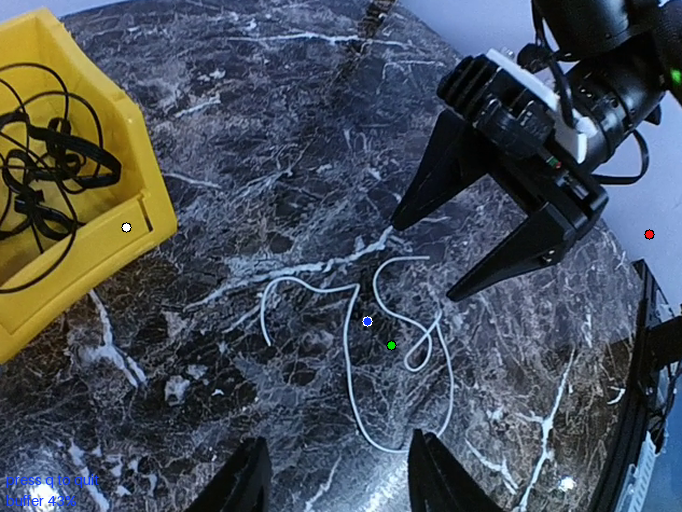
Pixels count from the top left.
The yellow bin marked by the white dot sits 15.9 cm from the camera.
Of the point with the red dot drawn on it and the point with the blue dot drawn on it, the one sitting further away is the point with the red dot drawn on it.
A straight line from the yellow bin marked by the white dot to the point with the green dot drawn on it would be 17.5 cm long.
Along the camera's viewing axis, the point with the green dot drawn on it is 23.8 cm out.
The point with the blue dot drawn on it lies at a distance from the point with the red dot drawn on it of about 63.0 cm.
